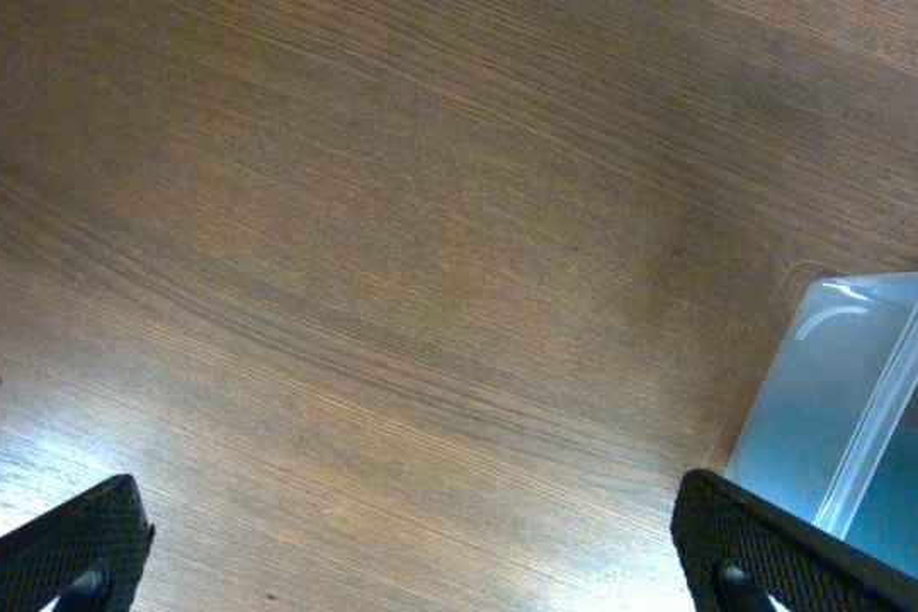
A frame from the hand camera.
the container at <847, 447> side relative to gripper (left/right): right
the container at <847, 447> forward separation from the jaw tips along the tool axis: 9.3 cm
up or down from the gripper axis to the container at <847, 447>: down
